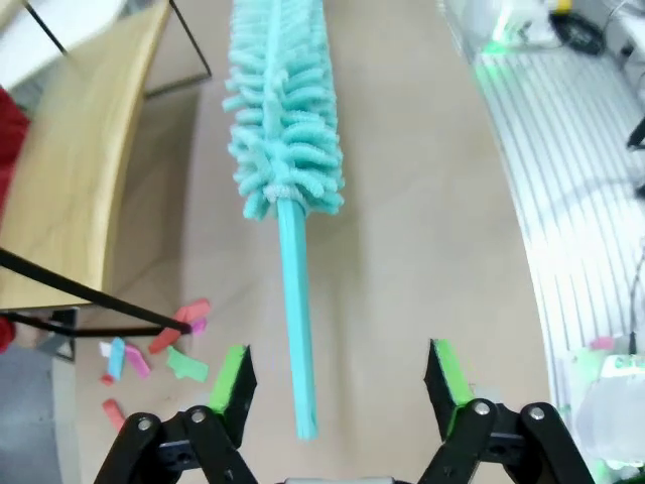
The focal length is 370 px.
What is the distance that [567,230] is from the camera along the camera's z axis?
0.516 m

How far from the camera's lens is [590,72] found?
0.608 m

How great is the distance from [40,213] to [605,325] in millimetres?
768

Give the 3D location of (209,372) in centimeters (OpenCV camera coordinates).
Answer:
(-13.5, 14.0, 38.4)

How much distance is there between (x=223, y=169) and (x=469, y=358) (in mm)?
380

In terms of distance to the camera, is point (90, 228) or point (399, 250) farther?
point (399, 250)

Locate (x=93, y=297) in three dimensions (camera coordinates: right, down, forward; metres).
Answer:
(-0.182, 0.038, 0.241)

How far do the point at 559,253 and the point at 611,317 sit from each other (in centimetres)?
14.0

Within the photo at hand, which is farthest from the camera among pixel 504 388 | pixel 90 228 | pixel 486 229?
pixel 486 229

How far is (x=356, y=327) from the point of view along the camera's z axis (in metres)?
0.379

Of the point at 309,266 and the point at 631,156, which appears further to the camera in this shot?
the point at 631,156

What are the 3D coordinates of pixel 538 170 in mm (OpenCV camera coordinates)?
(366, -135, 557)

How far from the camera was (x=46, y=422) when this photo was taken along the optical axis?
47.14 inches

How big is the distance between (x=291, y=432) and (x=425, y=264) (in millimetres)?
231

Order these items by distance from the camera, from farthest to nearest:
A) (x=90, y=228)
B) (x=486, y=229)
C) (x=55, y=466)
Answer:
(x=55, y=466) > (x=486, y=229) > (x=90, y=228)

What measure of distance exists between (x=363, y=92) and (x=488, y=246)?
268 mm

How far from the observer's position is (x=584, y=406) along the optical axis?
40.9 centimetres

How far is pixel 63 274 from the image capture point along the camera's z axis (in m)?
0.266

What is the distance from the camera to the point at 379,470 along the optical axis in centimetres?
32.6

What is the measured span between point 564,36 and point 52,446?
7.978 feet

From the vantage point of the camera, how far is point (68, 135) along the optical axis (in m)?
0.324

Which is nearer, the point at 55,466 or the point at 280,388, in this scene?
the point at 280,388

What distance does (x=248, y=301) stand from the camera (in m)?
0.405
